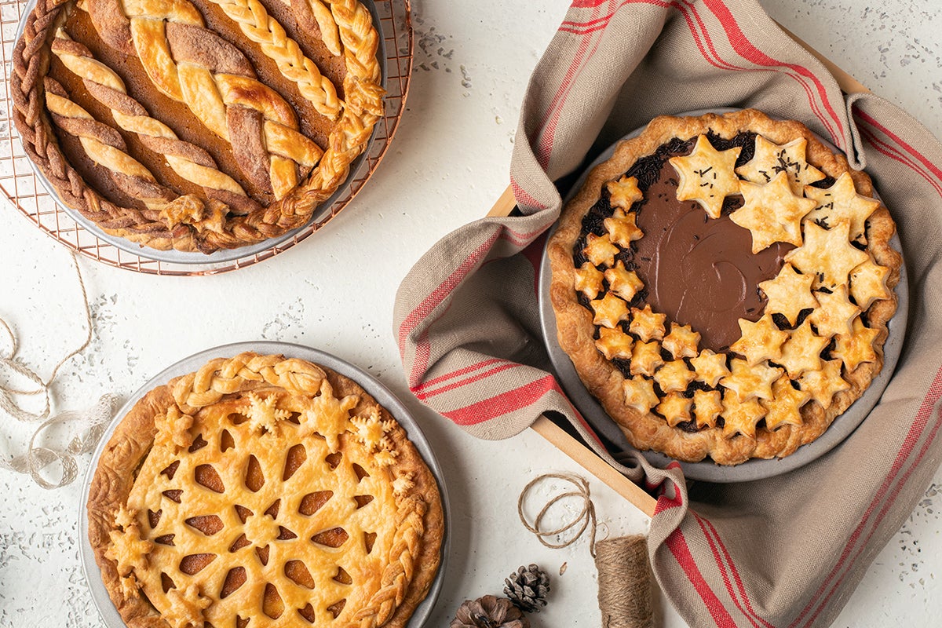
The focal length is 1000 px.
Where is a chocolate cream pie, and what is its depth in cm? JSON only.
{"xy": [724, 286], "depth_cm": 70.9}
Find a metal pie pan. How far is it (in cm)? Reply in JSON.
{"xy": [710, 466], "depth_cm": 71.0}
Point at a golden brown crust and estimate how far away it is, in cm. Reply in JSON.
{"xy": [612, 377], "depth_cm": 70.5}
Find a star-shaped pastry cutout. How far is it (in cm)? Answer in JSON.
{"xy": [772, 213], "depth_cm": 69.6}
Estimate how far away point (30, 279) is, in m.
0.81
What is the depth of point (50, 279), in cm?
80.7
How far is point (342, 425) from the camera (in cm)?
73.9
